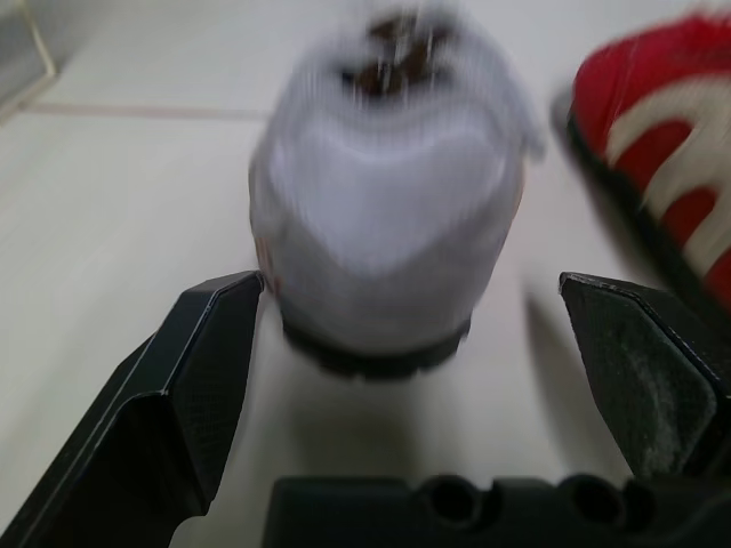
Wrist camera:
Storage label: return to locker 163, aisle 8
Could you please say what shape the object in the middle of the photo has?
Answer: It has a rounded, bulging outline that narrows toward the bottom.
Find the depth of the grey-white shoe near column 388, row 252. Answer in centimetres. Leave out the unit.
Answer: 7.0
Going by depth from the camera, is pixel column 86, row 414 the nearer one relative to pixel column 295, row 304? True or false?
Answer: True.
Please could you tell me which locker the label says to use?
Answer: Locker 163
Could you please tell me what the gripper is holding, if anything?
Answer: Nothing; its jaws are open.
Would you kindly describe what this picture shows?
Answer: A blurry grey-white object that looks like a shoe with a dark base sits on a pale surface in front of open black gripper jaws, with part of a red and cream shoe at the right.
How much distance separates the camera from pixel column 479, row 265 (centimetres)? Leave out the unit.
Answer: 8.0
